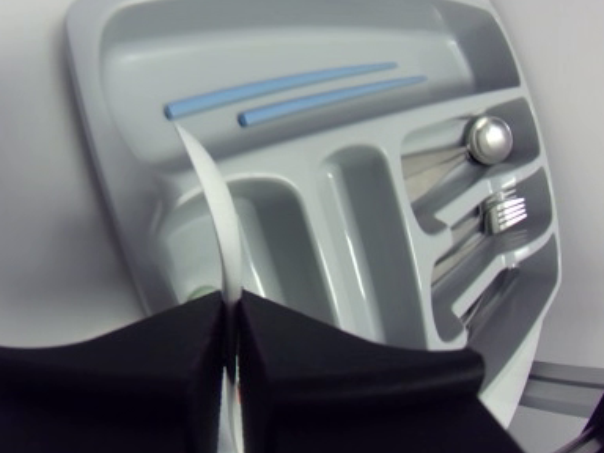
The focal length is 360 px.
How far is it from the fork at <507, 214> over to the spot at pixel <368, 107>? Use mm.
189

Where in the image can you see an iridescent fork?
can't see any iridescent fork

